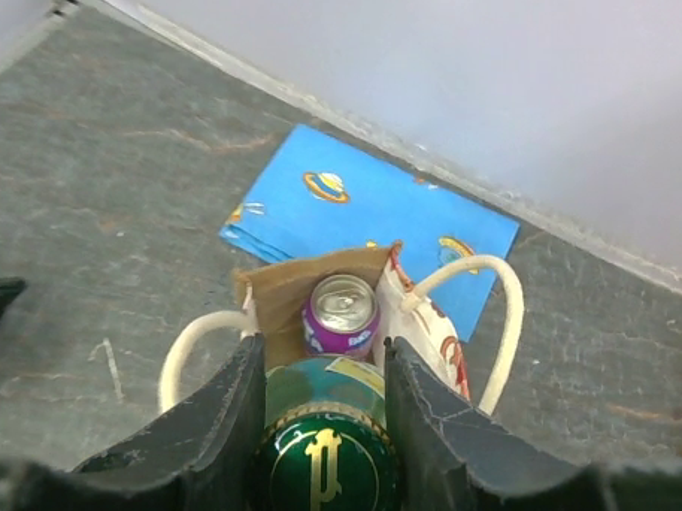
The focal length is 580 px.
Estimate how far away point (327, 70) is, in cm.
69.0
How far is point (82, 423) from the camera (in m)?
0.533
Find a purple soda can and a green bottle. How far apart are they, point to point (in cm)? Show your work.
Purple soda can: at (341, 313), depth ~ 47.7 cm
Green bottle: at (324, 469), depth ~ 10.2 cm
Difference across the image ~ 1.3 cm
Depth difference = 47.7 - 10.2 = 37.5 cm
Distance = sqrt(difference across the image**2 + depth difference**2) = sqrt(1.3**2 + 37.5**2) = 37.5 cm
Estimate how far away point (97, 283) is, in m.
0.600
